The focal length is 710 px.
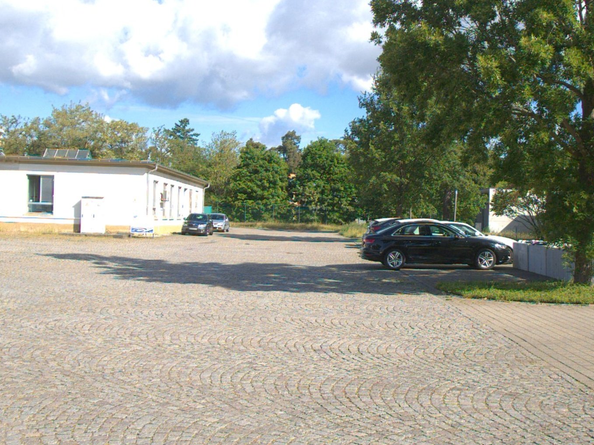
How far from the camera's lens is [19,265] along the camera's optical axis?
21.4 m

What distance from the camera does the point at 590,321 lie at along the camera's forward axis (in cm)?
1051

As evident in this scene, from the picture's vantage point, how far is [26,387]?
6323mm

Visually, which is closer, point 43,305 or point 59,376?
point 59,376

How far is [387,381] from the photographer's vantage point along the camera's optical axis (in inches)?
263

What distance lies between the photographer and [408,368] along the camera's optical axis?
716 cm

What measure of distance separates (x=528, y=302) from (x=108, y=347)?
8.07 metres

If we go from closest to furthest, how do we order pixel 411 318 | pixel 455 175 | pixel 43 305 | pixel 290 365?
pixel 290 365, pixel 411 318, pixel 43 305, pixel 455 175

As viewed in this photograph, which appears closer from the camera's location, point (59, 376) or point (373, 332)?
point (59, 376)

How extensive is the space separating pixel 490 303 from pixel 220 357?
22.8 feet

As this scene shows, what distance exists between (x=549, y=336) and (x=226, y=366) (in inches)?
178

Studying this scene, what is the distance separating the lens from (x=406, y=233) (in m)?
21.8

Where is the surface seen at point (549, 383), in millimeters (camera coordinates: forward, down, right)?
(6582, 1448, 2376)

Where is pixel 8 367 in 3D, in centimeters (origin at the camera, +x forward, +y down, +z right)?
(699, 134, -279)

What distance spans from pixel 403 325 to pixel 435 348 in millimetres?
1712

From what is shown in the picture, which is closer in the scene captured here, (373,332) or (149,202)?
(373,332)

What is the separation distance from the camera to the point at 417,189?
45.1 meters

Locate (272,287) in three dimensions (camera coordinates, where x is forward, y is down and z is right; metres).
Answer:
(15.53, 1.36, -0.54)

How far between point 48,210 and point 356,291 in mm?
35708

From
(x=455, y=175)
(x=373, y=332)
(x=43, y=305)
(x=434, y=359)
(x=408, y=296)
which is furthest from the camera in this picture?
(x=455, y=175)

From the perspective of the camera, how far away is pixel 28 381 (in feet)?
21.5

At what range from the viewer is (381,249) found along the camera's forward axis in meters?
21.8

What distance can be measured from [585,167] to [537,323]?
5.33 metres
